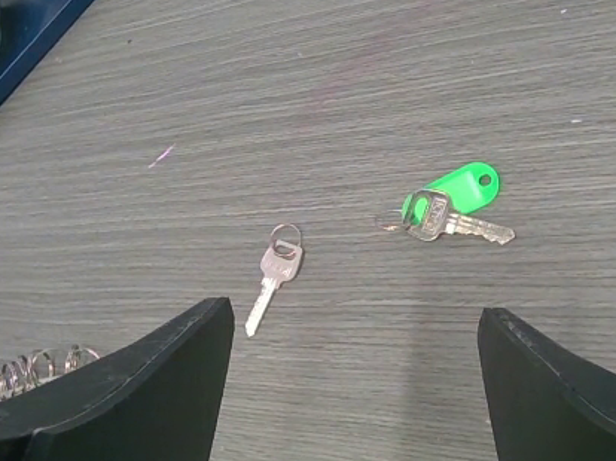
If this photo were placed immediately to the right of another photo, would the small silver key at (441, 220) be closer to the join than to this photo's outer edge?
no

Would a gripper nudging the green key at (470, 186) straight to the image's closest side edge push it right or left?
right

For the small silver key at (441, 220) to be deleted by the crop, which half of the frame should be trimmed off, right or left?
right

Is the green key at (470, 186) neither right of the centre nor in the exact middle of the photo?
no

